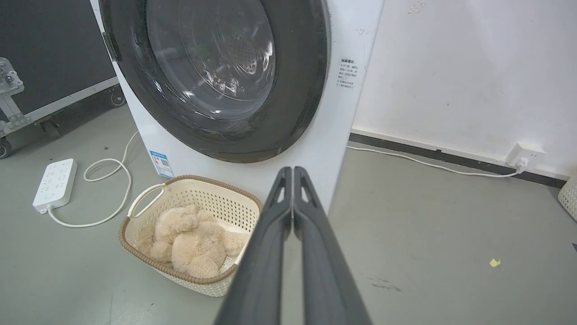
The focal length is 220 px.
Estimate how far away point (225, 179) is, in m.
0.665
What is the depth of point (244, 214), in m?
0.617
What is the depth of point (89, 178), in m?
0.808
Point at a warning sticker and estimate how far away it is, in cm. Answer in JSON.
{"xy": [347, 67], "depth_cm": 36.9}
